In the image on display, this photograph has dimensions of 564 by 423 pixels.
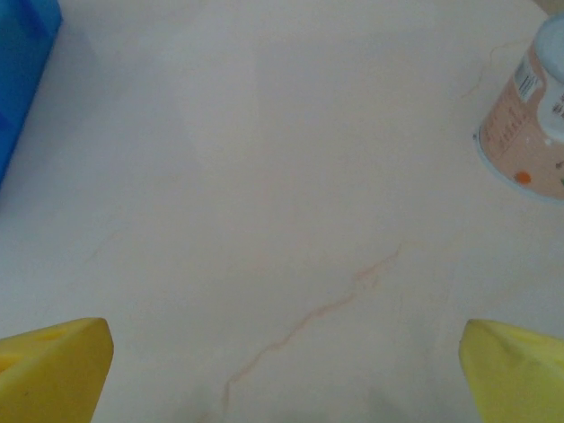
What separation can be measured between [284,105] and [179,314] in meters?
0.143

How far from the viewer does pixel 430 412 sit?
0.132 meters

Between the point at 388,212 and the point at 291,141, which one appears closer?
the point at 388,212

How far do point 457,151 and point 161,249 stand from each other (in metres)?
0.172

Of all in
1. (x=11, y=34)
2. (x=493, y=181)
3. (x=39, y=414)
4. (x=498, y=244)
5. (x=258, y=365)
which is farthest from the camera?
(x=11, y=34)

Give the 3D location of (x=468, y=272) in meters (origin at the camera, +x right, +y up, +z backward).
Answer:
(0.086, -0.028, -0.163)

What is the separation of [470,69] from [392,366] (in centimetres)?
21.2

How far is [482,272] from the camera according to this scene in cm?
16.3

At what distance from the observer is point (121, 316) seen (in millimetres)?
154

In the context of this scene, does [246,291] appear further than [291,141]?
No

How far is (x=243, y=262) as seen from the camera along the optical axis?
0.548ft

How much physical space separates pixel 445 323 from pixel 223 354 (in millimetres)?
95

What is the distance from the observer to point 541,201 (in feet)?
0.603

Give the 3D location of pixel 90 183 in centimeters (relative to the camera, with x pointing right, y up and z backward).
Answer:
(-10.7, 1.5, -19.5)

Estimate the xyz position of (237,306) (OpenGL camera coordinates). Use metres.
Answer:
(-0.020, -0.042, -0.156)

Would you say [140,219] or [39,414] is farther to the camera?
[140,219]

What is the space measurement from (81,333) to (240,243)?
9.6 cm

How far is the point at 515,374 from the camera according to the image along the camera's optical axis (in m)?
0.073

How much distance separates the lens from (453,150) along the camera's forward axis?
20.4 centimetres

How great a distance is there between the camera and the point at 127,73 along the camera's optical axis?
0.249 m

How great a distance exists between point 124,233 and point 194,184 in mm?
44

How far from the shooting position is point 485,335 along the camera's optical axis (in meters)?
0.083

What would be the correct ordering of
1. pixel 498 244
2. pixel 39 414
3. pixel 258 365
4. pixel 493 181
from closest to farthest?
pixel 39 414
pixel 258 365
pixel 498 244
pixel 493 181
